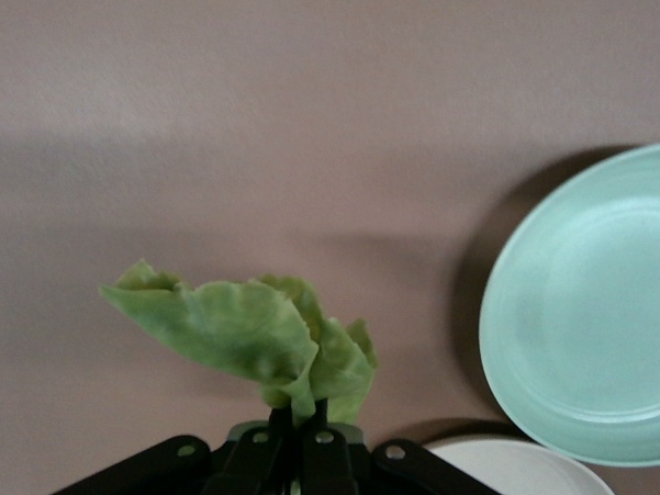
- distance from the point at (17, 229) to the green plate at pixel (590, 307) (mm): 362
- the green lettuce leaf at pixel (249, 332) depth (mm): 129
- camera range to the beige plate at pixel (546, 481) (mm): 295
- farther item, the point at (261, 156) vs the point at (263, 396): point at (261, 156)
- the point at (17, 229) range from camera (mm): 266
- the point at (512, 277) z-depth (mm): 249
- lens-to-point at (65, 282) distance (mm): 274
